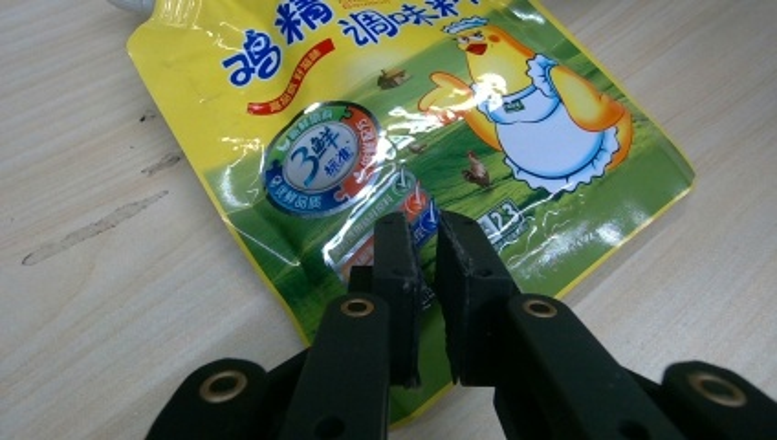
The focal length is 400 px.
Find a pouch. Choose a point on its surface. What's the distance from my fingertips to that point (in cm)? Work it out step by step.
Where the fingertips would meet: pixel (422, 246), depth ≈ 11.4 cm
Pouch: pixel (404, 118), depth ≈ 12.9 cm
Ahead = object depth - fingertip depth = 12.9 - 11.4 = 1.5 cm
Right of the fingertips ≈ -0.5 cm
Down from the fingertips ≈ -4.0 cm
Distance = √(ahead² + right² + down²) = √(1.5² + (-0.5)² + (-4.0)²) = 4.3 cm
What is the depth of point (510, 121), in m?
0.130
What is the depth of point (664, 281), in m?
0.134
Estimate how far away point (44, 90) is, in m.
0.158
